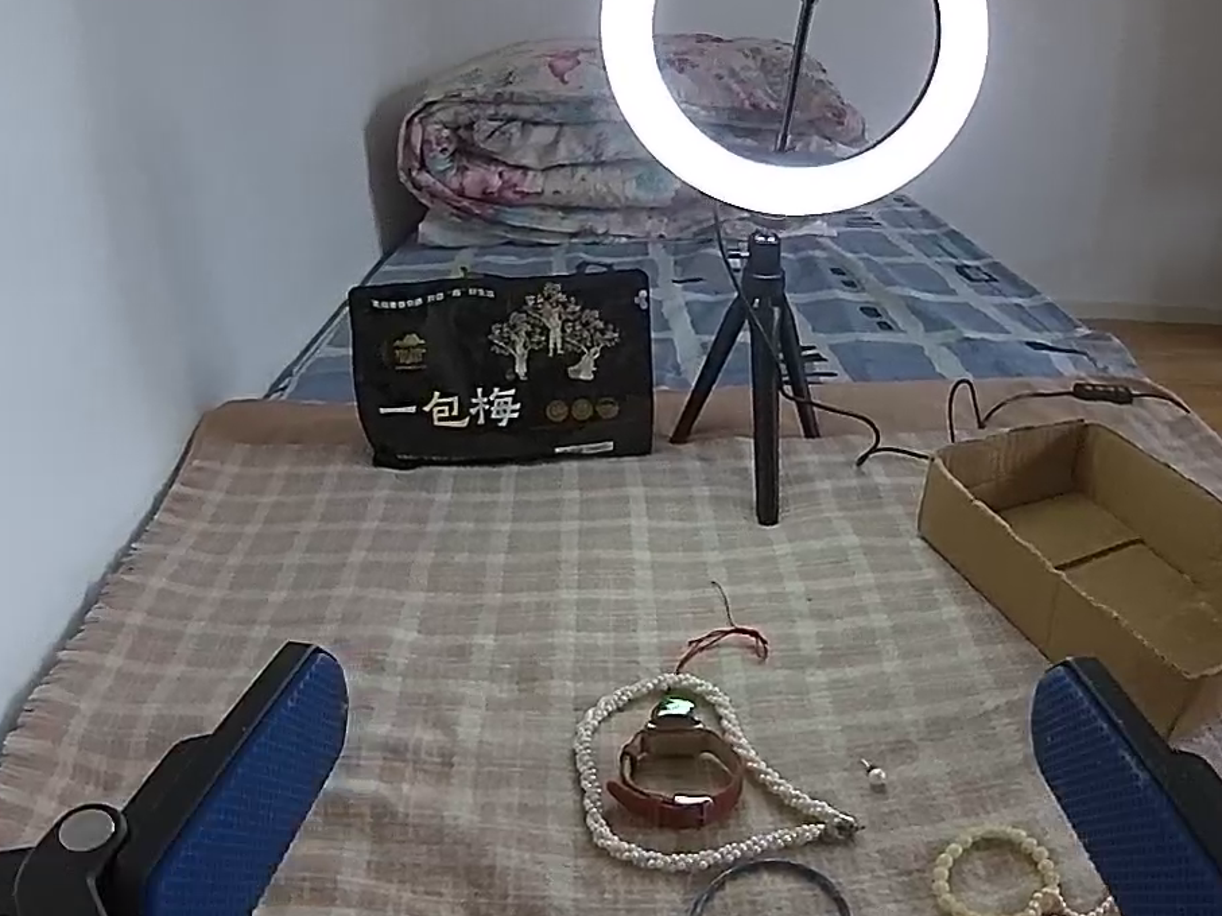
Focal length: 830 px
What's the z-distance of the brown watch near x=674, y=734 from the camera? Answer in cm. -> 39.0
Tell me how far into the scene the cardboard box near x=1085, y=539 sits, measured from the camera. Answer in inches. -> 21.7
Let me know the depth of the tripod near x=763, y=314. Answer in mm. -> 596
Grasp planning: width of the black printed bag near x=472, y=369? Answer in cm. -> 14.3
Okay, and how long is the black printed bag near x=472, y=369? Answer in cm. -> 23.4
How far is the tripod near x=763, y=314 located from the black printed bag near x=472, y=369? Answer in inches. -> 8.9
